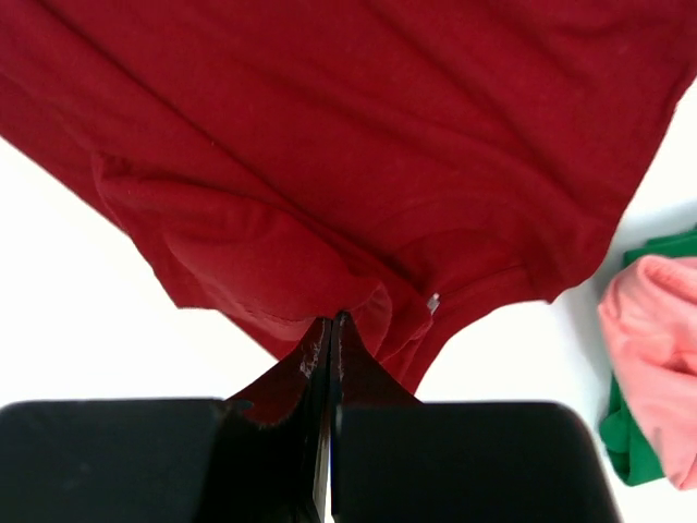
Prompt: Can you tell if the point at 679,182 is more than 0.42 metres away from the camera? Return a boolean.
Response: False

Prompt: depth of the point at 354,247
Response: 0.260 metres.

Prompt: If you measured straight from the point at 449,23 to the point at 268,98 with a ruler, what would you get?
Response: They're about 0.103 metres apart.

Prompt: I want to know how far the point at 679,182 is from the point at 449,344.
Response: Best guess: 0.160 metres.

